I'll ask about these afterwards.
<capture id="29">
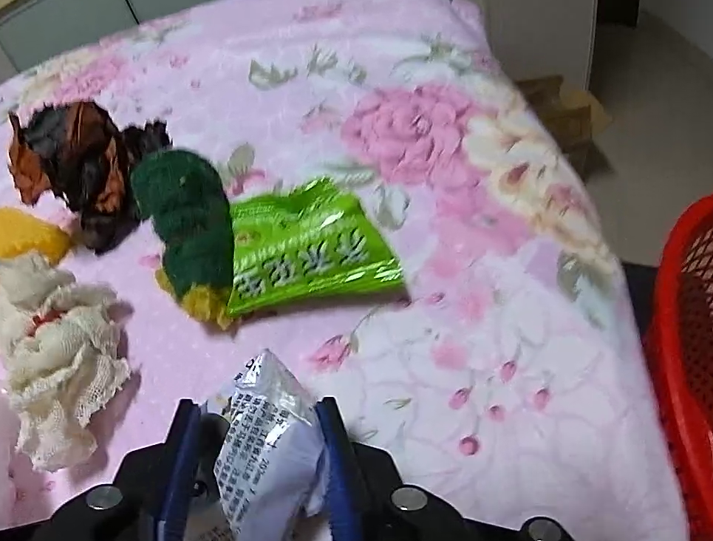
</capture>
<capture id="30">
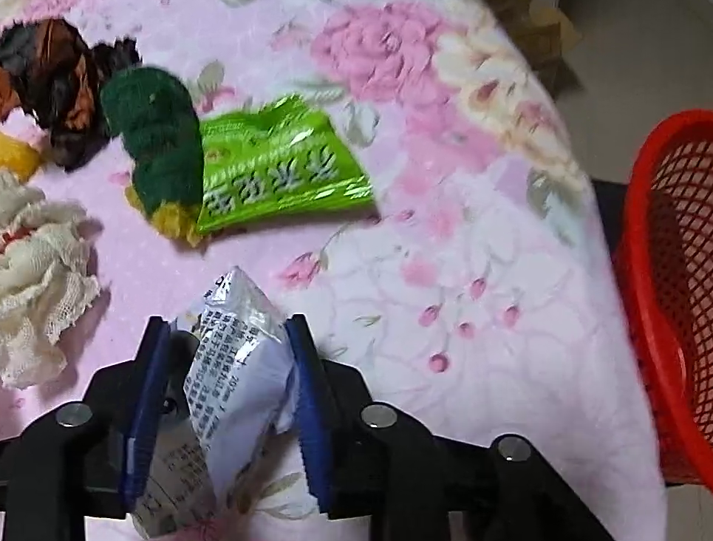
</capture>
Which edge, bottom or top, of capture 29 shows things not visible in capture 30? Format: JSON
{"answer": "top"}

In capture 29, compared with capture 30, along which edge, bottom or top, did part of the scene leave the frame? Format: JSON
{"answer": "bottom"}

